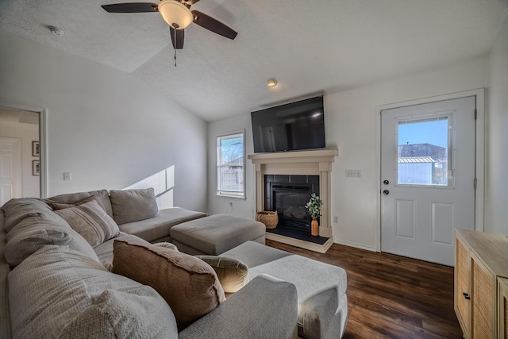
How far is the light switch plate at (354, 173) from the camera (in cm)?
284.4
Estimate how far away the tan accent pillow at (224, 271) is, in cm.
98.2
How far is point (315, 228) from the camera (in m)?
3.045
